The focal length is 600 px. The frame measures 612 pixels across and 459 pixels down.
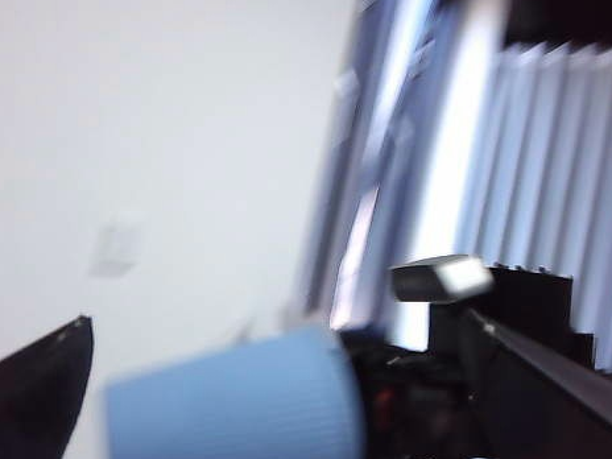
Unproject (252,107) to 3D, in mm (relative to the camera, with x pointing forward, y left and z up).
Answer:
(1337, 120, 275)

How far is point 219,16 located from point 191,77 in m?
0.15

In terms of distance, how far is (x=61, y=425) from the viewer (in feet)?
0.37

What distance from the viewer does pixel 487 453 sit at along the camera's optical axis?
1.153 ft

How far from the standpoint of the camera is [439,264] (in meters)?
0.39

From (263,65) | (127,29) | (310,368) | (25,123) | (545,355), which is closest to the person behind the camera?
(545,355)

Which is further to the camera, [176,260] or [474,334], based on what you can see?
[176,260]

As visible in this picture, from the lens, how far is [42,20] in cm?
86.0

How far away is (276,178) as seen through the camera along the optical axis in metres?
1.48

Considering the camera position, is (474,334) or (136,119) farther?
(136,119)

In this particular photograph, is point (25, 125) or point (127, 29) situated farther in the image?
point (127, 29)

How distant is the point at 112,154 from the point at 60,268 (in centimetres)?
20.9

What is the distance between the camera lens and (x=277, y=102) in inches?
56.36

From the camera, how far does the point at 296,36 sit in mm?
1466

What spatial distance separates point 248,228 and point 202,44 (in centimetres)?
43.5

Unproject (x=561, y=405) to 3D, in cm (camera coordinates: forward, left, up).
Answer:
(9.8, -4.0, -2.8)

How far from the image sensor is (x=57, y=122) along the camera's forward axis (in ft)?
2.97

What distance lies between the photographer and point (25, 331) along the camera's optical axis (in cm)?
90.4

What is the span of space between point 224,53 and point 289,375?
1036 mm

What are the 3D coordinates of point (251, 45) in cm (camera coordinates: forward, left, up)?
(130.4, 12.0, 40.6)

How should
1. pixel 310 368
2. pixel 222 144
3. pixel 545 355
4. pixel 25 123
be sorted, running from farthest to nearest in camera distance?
pixel 222 144 → pixel 25 123 → pixel 310 368 → pixel 545 355

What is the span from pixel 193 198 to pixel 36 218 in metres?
0.36
